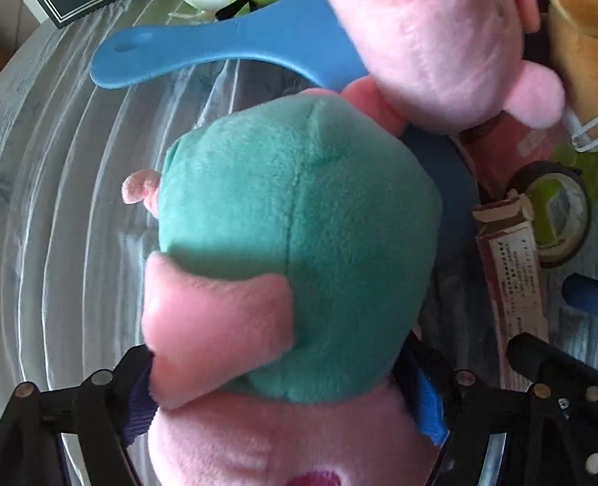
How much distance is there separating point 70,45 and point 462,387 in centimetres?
41.8

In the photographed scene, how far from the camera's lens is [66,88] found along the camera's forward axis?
18.0 centimetres

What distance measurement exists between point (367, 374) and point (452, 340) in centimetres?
7.7

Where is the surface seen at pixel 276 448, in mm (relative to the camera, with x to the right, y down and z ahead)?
(-6, 58, 69)

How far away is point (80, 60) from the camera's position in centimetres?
18.9

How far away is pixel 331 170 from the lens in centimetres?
7.3

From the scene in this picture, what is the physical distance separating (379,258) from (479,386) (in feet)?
0.177

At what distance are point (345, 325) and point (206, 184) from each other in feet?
0.177

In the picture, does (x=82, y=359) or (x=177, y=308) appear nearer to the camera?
(x=177, y=308)

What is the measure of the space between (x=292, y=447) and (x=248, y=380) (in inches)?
0.93

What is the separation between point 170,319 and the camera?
0.076 metres

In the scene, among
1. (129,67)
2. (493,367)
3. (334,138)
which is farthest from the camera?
(129,67)

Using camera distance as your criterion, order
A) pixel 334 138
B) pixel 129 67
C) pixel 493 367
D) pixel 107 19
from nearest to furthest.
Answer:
pixel 334 138, pixel 493 367, pixel 129 67, pixel 107 19

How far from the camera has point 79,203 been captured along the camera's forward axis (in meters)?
0.150

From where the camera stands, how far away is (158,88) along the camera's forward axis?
0.552ft

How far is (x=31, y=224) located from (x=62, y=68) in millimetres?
176

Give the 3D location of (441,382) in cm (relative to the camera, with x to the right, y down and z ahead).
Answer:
(4.3, 4.2, 7.6)

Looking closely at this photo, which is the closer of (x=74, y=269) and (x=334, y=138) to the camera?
(x=334, y=138)

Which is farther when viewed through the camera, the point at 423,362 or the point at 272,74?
the point at 272,74

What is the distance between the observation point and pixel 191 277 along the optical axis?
79mm

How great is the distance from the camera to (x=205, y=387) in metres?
0.074

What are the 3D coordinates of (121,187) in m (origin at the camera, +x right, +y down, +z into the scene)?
(-0.104, -0.032, 0.151)

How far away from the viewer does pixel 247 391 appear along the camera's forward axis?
79mm
